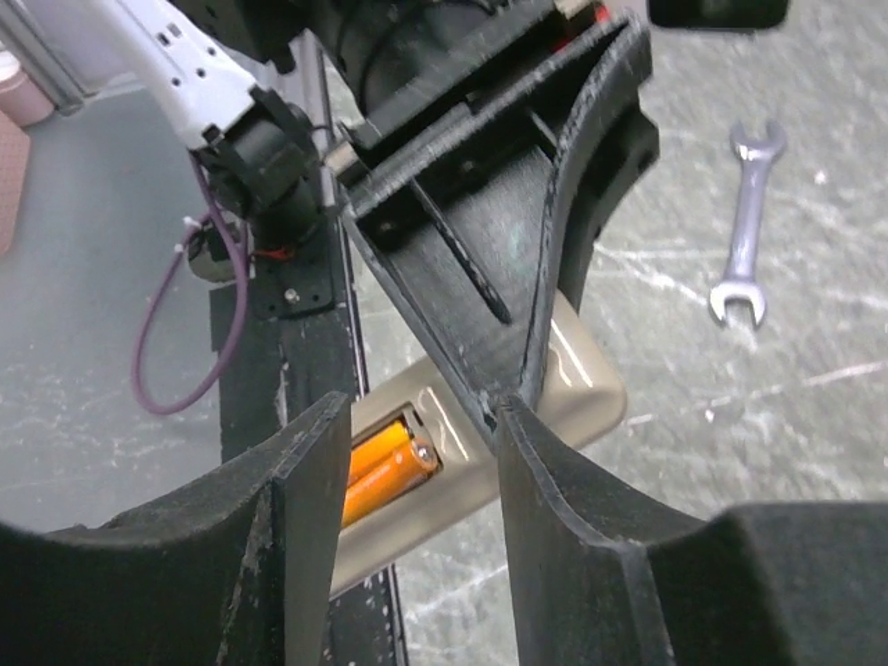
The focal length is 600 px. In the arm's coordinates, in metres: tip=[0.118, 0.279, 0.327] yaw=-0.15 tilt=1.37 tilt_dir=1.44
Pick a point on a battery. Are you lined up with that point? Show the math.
Battery: at (410, 465)
Spot straight below the gripper: (436, 442)
Gap right in the image ≈ -0.007 m
Gap up in the image ≈ -0.006 m
Image right, in the arm's axes = (cos(yaw), sin(yaw)) = (cos(-0.15), sin(-0.15)) = (0.989, -0.149)
Image up, in the arm's axes = (-sin(yaw), cos(yaw)) = (0.149, 0.989)
Move = gap right × image right + gap up × image up = -0.007 × (0.989, -0.149) + (-0.006) × (0.149, 0.989) = (-0.008, -0.005) m
Goal = tip + move = (0.118, 0.279) + (-0.008, -0.005) = (0.110, 0.274) m
Length of the move = √((-0.008)² + (-0.005)²) = 0.009 m
Lined up (within 0.02 m)? 0.009 < 0.02, so yes
